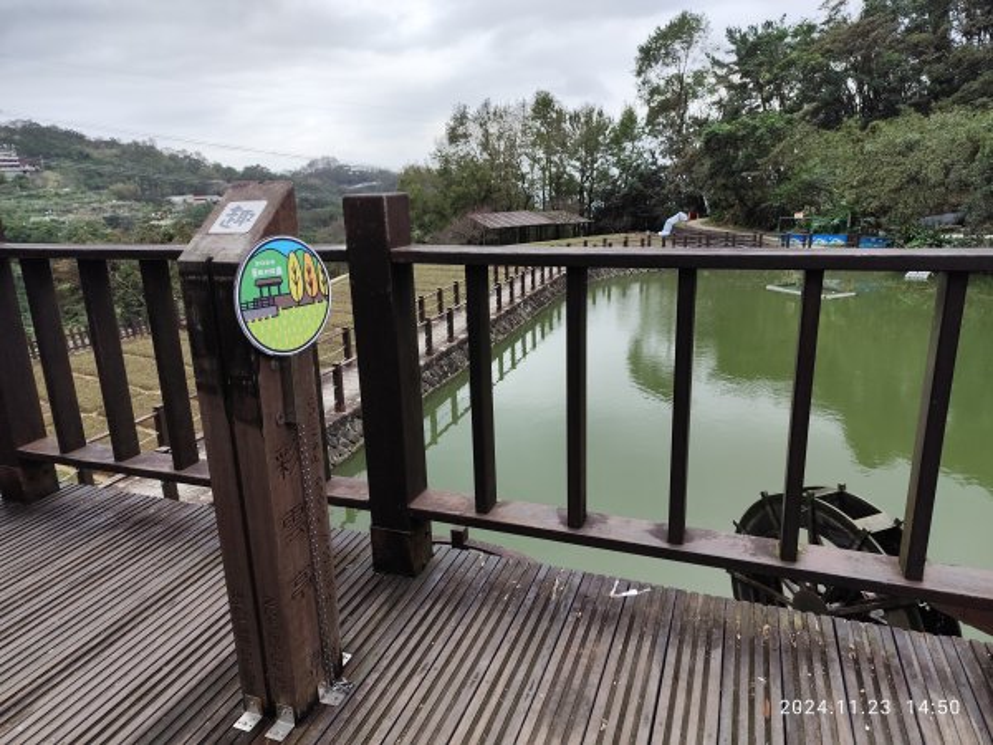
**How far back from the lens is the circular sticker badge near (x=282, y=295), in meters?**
1.501

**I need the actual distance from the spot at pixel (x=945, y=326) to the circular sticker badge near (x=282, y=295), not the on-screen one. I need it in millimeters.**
1272

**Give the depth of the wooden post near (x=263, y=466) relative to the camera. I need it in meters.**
1.515

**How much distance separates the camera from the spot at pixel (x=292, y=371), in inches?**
60.4

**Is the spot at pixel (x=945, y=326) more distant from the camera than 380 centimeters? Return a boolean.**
False

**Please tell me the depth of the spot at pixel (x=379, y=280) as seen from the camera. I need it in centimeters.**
187.8

